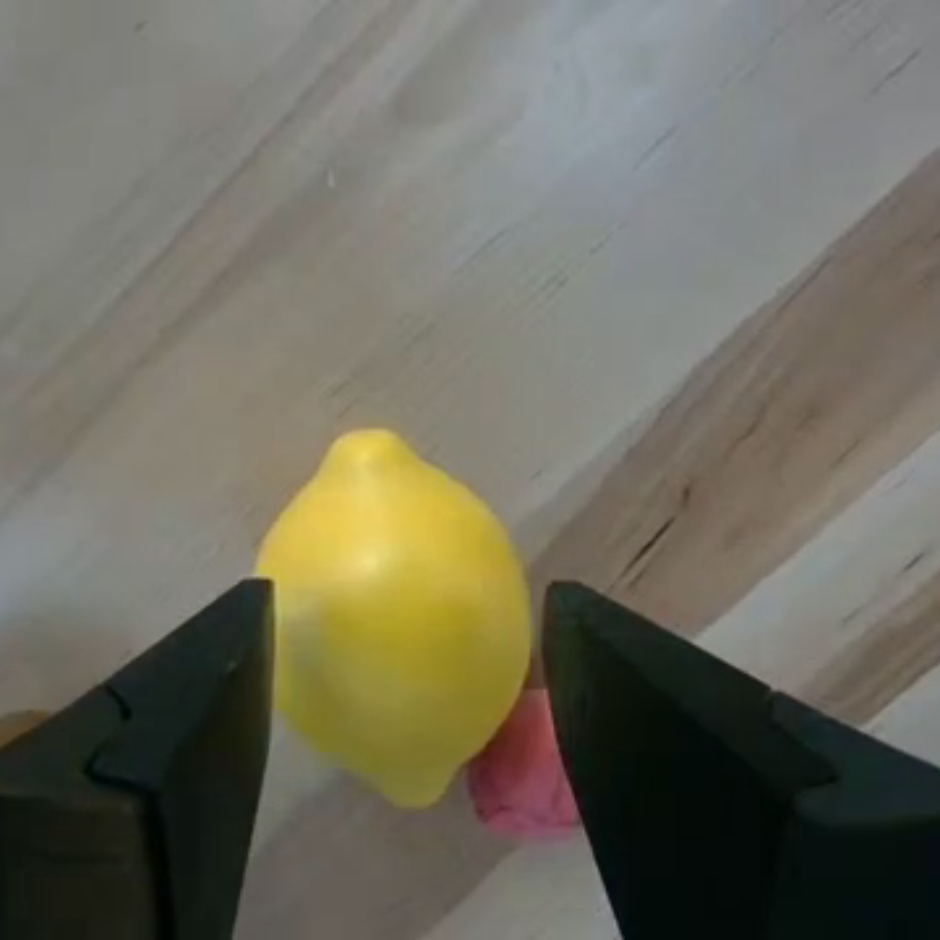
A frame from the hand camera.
Width of the yellow toy lemon greater than 20 millimeters? Yes or no?

yes

Let me know the depth of the yellow toy lemon. [mm] Digits only.

122

